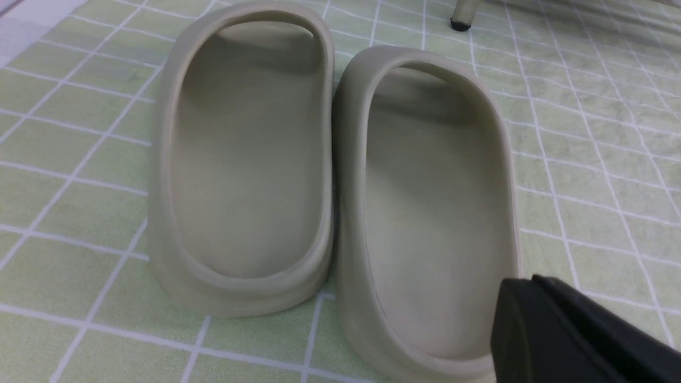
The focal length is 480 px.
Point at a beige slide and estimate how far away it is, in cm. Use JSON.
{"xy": [240, 186], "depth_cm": 25.3}
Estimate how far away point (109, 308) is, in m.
0.213
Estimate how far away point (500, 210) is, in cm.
25.6
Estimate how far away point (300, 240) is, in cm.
22.6
